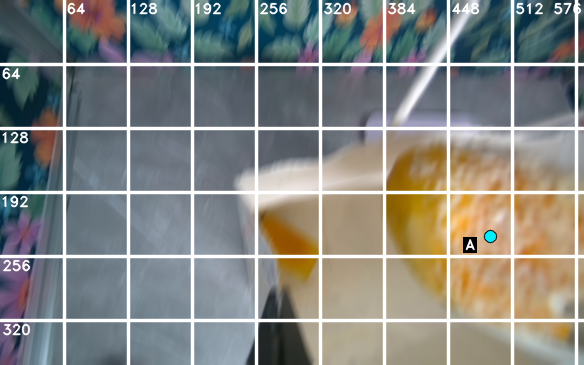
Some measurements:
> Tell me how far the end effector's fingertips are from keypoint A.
About 8.0 cm.
